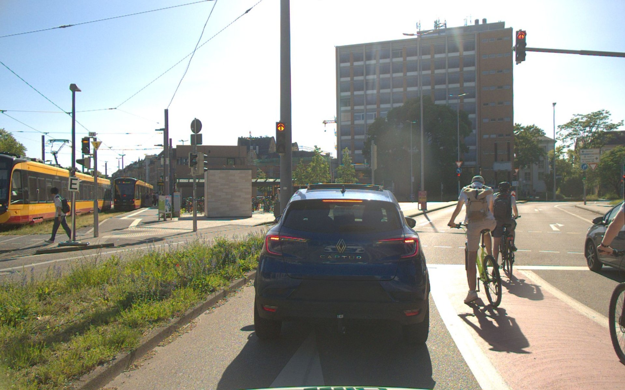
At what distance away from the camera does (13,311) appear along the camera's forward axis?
5398mm

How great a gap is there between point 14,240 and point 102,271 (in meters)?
13.7

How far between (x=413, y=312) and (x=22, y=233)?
22.6 m

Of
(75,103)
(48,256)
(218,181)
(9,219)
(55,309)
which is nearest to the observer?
(55,309)

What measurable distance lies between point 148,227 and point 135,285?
17263 millimetres

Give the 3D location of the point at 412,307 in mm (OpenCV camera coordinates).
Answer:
(885, 1031, 4893)

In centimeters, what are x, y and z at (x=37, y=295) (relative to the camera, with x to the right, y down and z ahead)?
(-343, 122, 645)

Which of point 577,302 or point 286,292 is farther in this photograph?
point 577,302

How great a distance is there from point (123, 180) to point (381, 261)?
53.7 metres

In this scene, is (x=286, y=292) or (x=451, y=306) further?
(x=451, y=306)

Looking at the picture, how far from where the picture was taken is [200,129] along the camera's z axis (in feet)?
73.0

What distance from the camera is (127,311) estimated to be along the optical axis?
587 centimetres

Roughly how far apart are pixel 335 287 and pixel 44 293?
13.5ft

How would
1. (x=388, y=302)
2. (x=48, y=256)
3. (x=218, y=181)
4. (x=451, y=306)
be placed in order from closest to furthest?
1. (x=388, y=302)
2. (x=451, y=306)
3. (x=48, y=256)
4. (x=218, y=181)

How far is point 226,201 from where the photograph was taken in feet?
106

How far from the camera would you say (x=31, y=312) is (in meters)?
5.76

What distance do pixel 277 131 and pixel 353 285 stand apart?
9.36 m

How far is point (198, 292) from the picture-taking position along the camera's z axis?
715 centimetres

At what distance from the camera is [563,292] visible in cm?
828

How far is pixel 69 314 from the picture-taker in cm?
597

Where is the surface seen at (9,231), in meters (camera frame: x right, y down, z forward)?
(-14.23, 1.77, 24.31)

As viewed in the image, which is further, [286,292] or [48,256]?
[48,256]

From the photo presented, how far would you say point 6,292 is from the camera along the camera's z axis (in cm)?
591
